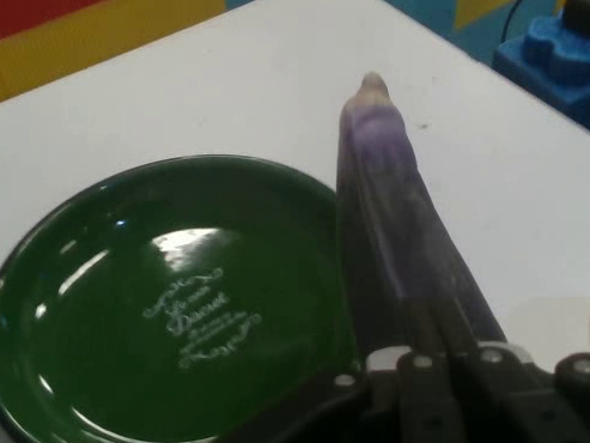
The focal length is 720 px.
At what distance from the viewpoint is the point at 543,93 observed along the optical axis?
958 millimetres

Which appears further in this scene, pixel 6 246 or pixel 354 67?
pixel 354 67

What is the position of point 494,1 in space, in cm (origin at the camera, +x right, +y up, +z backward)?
(36.5, 40.2, -133.0)

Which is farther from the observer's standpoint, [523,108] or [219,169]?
[523,108]

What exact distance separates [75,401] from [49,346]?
1.53 inches

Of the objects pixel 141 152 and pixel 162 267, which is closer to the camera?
pixel 162 267

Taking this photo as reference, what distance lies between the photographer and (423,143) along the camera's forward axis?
20.47 inches

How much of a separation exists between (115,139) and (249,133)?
0.100m

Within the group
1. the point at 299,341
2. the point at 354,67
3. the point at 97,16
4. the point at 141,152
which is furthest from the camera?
the point at 97,16

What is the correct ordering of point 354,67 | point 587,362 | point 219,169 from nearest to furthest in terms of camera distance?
point 587,362 → point 219,169 → point 354,67

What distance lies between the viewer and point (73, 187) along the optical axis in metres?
0.506

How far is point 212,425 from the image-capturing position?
0.374m

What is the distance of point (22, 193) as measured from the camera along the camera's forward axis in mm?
505

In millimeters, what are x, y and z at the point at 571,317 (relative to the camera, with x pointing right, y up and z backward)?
(157, -55, -413)

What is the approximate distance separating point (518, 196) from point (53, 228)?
0.296 metres

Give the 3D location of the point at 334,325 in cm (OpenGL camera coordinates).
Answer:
(2.3, -5.9, -41.3)

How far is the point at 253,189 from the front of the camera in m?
0.462

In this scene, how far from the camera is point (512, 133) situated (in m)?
0.522

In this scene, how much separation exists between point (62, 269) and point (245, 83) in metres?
0.224

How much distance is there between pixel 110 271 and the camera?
0.442 metres

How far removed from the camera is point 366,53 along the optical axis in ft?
1.965

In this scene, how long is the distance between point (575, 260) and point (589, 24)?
1.988 ft

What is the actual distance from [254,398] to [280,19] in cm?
37.4
